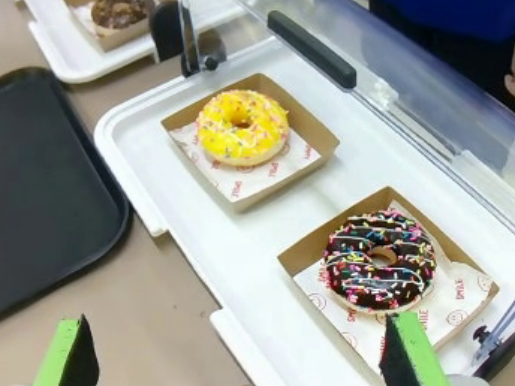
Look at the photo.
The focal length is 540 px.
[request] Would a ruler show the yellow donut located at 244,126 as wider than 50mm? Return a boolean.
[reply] True
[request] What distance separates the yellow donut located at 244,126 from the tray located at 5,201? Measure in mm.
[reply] 275mm
